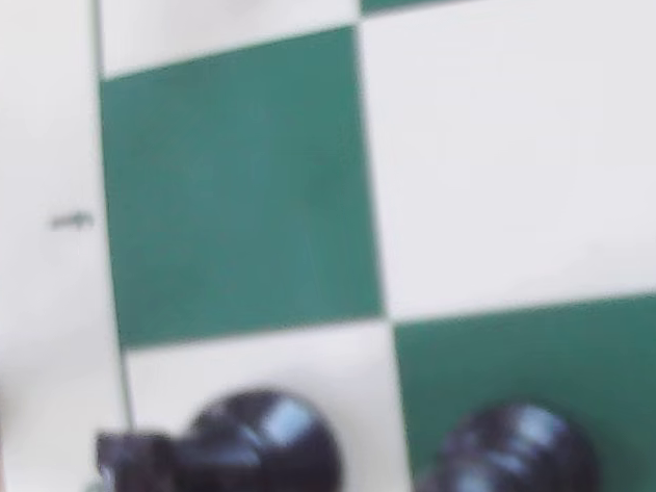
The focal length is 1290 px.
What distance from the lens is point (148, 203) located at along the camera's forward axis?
6.55 inches

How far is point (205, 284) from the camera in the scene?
0.535 ft

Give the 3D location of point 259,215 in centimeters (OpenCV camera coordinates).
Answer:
(-0.9, -0.4, 16.1)

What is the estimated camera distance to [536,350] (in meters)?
0.148

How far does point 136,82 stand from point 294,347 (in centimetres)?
4.2

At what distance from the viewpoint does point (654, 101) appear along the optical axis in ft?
0.475

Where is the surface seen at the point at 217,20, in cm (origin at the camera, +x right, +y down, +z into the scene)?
(-1.5, -3.0, 16.4)

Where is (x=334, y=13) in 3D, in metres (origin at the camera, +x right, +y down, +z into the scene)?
(0.000, -0.029, 0.159)

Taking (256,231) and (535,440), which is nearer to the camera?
(535,440)

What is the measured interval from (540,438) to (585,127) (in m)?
0.037

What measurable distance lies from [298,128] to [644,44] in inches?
1.71

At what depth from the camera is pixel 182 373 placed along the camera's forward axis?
16.4 centimetres

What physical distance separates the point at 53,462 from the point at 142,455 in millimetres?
50

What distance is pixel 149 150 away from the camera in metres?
0.167

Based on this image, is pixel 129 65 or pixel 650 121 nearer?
pixel 650 121

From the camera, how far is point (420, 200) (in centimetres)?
15.4

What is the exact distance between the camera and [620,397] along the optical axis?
145 millimetres

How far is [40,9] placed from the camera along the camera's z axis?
0.174 m

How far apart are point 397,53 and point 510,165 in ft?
0.066

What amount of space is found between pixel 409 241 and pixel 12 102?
0.062 meters
